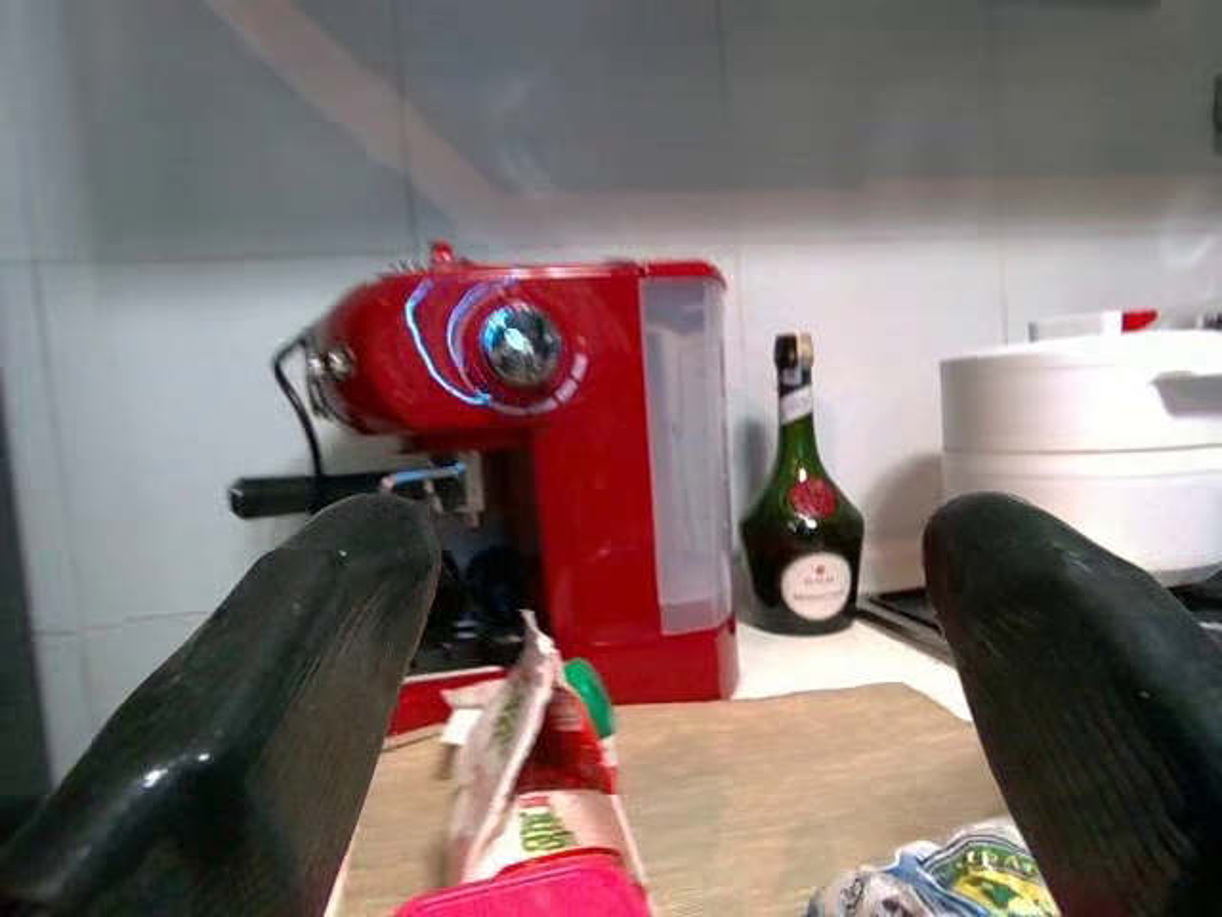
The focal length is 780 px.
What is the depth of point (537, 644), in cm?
25.2
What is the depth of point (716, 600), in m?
0.476
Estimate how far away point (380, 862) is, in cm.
32.4
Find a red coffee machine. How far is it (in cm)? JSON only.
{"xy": [552, 476], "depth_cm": 44.0}
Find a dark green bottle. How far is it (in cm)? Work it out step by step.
Position in the image: (797, 516)
Edge pixels: (802, 335), (802, 633)
Size in pixels = 633 - 335 = 298 px
True size ≈ 22.9 cm
Distance = focal length * true size / size in pixels = 780 * 22.9 / 298 = 59.9 cm
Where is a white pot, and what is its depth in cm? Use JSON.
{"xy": [1087, 447], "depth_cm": 49.3}
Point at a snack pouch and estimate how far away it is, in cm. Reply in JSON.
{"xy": [524, 738], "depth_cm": 23.5}
